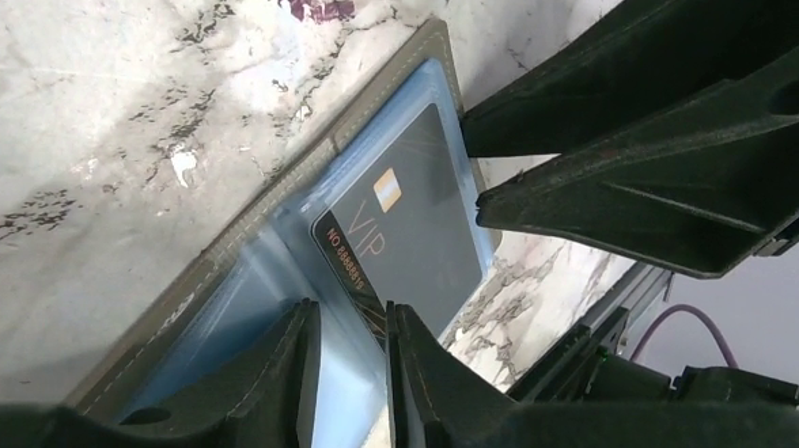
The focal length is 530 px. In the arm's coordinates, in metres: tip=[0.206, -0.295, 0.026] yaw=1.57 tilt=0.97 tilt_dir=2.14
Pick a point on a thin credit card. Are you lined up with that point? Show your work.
Thin credit card: at (396, 240)
Spot straight below the gripper: (333, 307)
Gap right in the picture ≈ 0.024 m
Gap up in the picture ≈ 0.014 m
Picture right, in the arm's axes = (cos(yaw), sin(yaw)) = (cos(1.57), sin(1.57)) = (0.001, 1.000)
Picture up, in the arm's axes = (-sin(yaw), cos(yaw)) = (-1.000, 0.001)
Move = gap right × picture right + gap up × picture up = 0.024 × (0.001, 1.000) + 0.014 × (-1.000, 0.001) = (-0.014, 0.024) m
Target = tip + move = (0.206, -0.295) + (-0.014, 0.024) = (0.192, -0.271) m
Distance to move = √((-0.014)² + 0.024²) = 0.028 m
Lined up (within 0.02 m)? 0.028 ≥ 0.02, so no
